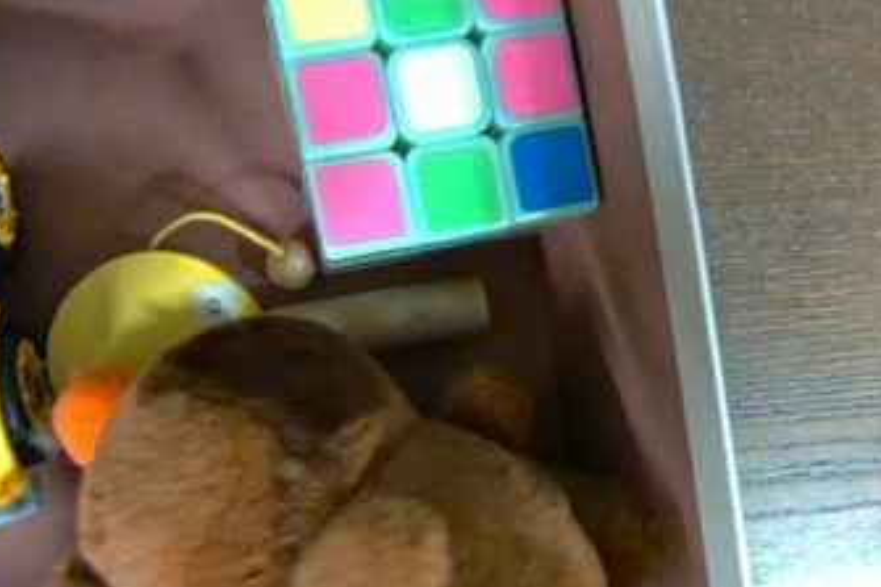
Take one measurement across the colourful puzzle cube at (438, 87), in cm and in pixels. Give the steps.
Actual size: about 5.5 cm
Opposite edges: (296, 115), (575, 61)
Apparent size = sqrt((575 - 296)^2 + (115 - 61)^2) = 284 px
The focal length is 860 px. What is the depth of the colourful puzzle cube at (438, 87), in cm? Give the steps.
Depth = focal length * actual size / apparent size = 860 * 5.5 / 284 = 16.7 cm
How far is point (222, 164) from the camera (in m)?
0.208
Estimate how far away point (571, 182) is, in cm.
17.0
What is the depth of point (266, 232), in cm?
21.2
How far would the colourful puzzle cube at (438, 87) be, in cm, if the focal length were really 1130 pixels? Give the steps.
Depth = focal length * actual size / apparent size = 1130 * 5.5 / 284 = 21.9 cm
